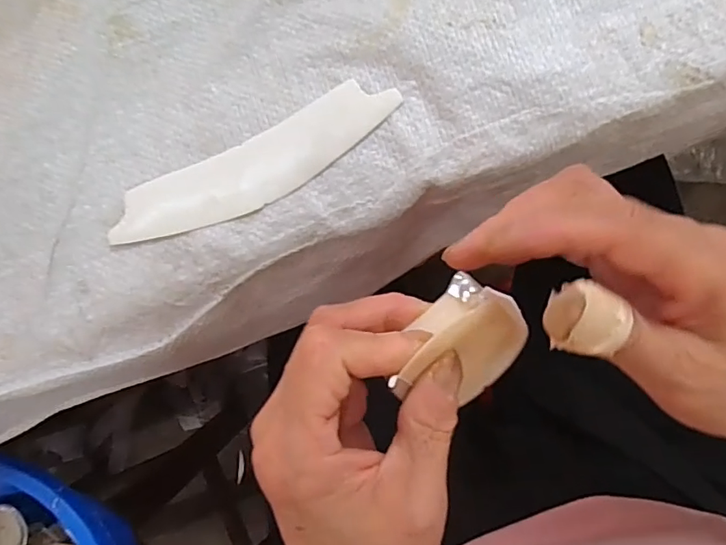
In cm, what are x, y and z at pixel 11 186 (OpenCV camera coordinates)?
(-17.7, -4.3, 26.1)

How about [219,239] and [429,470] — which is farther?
[219,239]

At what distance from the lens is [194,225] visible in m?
0.26

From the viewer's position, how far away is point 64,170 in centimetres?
26.4

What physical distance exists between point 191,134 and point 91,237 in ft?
0.24

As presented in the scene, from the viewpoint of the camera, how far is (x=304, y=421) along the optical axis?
0.524ft

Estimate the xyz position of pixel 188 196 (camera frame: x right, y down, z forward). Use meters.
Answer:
(-0.087, -0.038, 0.259)

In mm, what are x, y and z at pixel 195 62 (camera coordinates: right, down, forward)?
(-87, -108, 267)

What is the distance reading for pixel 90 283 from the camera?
26.3 centimetres

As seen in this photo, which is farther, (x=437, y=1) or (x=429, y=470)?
(x=437, y=1)

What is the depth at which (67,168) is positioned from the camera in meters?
0.27

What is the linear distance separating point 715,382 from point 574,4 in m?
0.18

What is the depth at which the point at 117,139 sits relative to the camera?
269 mm

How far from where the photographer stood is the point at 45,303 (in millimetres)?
263

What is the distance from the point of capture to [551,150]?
249 millimetres

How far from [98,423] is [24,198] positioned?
33.10 inches

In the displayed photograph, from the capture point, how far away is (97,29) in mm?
263

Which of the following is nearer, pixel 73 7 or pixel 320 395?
pixel 320 395

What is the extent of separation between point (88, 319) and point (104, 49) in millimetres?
138

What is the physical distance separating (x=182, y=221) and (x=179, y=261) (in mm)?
20

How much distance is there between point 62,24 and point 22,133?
0.06 m
